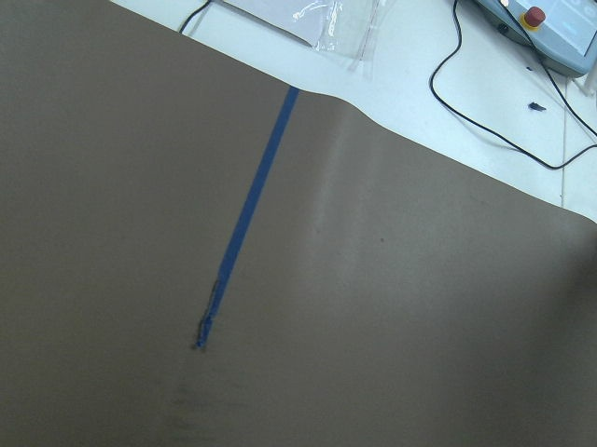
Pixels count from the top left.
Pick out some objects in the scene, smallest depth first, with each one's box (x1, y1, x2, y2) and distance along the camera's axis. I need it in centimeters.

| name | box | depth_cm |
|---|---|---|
| blue tape strip | [196, 87, 299, 347] | 34.2 |
| clear plastic bag | [225, 0, 396, 61] | 60.8 |

